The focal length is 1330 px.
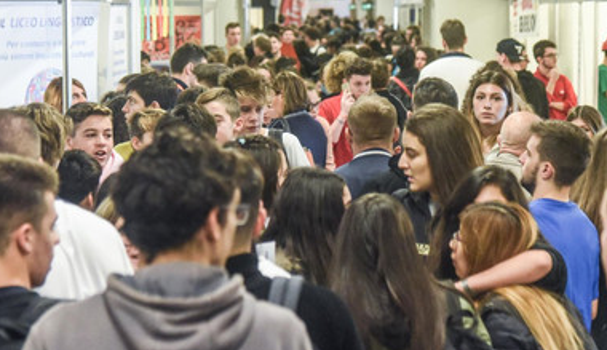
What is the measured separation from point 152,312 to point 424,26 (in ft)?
66.1

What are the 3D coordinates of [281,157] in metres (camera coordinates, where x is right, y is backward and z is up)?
(-0.07, -4.34, 0.06)

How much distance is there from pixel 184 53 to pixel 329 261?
6922mm

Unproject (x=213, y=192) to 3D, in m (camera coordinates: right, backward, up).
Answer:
(-0.14, -2.12, -0.03)

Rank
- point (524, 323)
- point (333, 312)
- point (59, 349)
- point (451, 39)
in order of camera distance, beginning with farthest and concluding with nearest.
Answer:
point (451, 39) > point (524, 323) > point (333, 312) > point (59, 349)

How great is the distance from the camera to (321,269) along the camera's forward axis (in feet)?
10.8

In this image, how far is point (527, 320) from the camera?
134 inches

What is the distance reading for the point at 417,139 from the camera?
15.4ft

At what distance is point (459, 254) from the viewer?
3641 mm

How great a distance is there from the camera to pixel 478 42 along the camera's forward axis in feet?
65.7

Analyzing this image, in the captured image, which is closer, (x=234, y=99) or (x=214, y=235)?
(x=214, y=235)

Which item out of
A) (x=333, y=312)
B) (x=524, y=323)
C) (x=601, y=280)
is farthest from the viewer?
(x=601, y=280)

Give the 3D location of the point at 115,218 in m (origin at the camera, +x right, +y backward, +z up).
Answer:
(-0.54, -3.84, -0.12)

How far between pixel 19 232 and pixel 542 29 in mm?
11558

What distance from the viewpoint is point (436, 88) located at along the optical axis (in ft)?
21.8

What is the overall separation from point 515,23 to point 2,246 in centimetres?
1318

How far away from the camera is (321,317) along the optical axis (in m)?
2.58

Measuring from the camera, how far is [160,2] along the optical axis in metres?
11.1

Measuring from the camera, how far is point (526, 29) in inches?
565

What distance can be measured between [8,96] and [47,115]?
2.07 meters

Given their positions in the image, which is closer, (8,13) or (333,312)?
(333,312)

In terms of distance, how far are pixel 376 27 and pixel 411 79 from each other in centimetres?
2093
